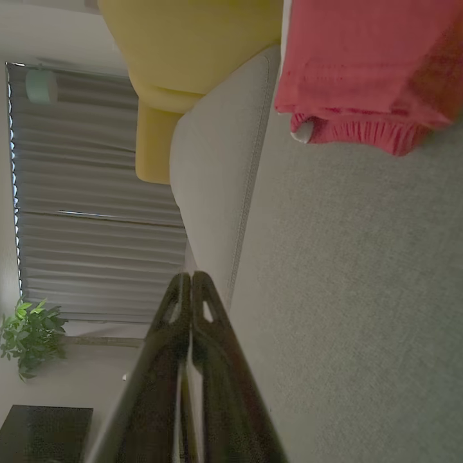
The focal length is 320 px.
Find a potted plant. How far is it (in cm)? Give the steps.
Pixel: (31, 333)
Endpoints: (29, 378), (34, 307)
Size in the image = √((34 − 29)² + (378 − 307)²) = 71 px
Actual size ≈ 73.0 cm
Distance from the camera = focal length × actual size / size in the image = 320 × 73.0 / 71 = 329.0 cm
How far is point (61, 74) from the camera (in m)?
3.26
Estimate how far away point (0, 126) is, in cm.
336.0
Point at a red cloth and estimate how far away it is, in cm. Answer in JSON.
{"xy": [389, 60], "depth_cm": 11.3}
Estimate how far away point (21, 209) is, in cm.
372.7
